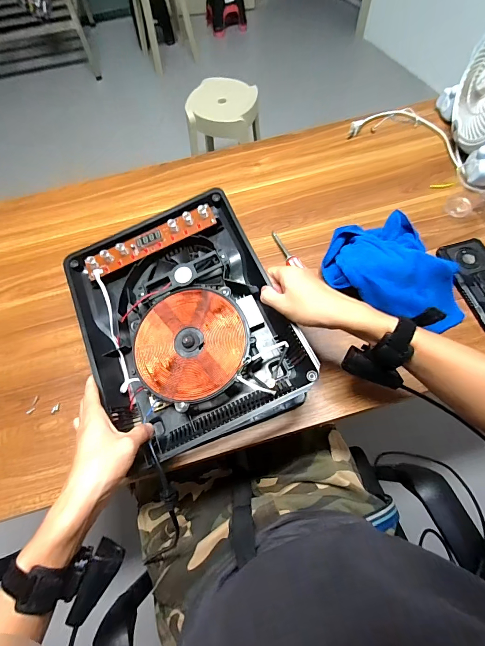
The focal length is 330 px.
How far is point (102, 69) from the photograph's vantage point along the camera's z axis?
2.19 meters

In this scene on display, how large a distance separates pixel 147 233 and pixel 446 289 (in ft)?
1.56

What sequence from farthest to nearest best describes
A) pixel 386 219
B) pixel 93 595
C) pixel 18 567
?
1. pixel 386 219
2. pixel 93 595
3. pixel 18 567

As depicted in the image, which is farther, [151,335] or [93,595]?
[151,335]

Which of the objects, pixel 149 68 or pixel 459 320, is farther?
pixel 149 68

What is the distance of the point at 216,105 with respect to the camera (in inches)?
50.58

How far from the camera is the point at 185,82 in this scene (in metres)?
2.17

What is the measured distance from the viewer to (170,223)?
49.7 centimetres

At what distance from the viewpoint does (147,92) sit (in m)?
2.17

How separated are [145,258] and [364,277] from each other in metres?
0.33

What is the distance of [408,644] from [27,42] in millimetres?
3038

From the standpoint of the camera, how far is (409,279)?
506 mm

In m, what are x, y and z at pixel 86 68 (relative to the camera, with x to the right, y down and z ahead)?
(-1.002, -1.634, 2.143)

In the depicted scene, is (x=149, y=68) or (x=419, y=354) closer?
(x=419, y=354)

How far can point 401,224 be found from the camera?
1.897 ft

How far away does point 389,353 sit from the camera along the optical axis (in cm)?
37.1

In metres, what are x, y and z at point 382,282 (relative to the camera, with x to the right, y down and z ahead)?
(0.210, -0.061, 0.502)

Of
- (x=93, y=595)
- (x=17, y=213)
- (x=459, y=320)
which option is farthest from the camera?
(x=17, y=213)

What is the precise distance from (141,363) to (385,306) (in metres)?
0.36

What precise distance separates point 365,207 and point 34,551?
2.228 ft

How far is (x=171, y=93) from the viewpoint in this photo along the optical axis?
214.3 centimetres

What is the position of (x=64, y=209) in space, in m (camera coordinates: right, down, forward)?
(-0.382, -0.242, 0.714)

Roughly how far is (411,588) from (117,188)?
0.82 metres
